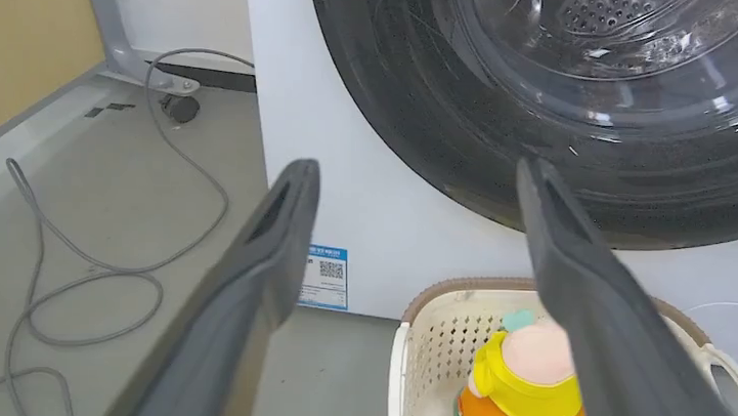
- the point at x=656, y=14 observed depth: 37.3 centimeters.
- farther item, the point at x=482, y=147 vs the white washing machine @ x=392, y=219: The white washing machine @ x=392, y=219.
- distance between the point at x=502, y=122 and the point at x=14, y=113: 82.5 centimeters.
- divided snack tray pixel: Divided snack tray not visible.
